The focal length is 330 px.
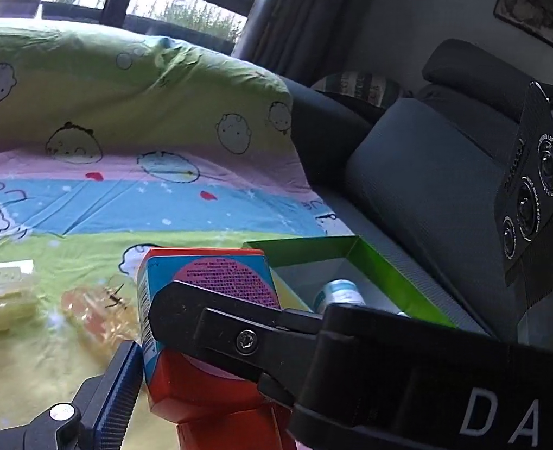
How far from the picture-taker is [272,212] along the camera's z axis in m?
0.538

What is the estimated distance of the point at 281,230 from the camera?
49.7cm

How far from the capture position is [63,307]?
216 mm

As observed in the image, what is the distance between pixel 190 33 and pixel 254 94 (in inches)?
32.62

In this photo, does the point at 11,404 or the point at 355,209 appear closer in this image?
the point at 11,404

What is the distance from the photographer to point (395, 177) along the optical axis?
80.2cm

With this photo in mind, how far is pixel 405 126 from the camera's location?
2.728ft

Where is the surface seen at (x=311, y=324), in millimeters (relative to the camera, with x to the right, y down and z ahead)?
(8, 21, 68)

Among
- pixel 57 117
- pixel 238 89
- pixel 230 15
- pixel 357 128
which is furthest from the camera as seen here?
pixel 230 15

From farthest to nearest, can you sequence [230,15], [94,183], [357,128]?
[230,15], [357,128], [94,183]

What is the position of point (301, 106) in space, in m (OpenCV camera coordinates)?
(0.067, -0.285, 0.774)

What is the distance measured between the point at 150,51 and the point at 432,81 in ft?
2.914

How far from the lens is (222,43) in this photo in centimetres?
133.3

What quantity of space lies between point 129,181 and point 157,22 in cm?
104.0

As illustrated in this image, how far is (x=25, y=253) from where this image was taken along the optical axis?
0.238 m

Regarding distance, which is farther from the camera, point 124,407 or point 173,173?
point 173,173

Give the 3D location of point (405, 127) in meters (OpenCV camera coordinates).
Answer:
(0.352, -0.262, 0.831)

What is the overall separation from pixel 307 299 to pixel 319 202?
33.4 cm

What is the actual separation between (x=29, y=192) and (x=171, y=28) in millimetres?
1148

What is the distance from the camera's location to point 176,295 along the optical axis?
89 millimetres

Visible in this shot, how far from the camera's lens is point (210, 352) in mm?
76

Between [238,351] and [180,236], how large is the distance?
0.312 metres
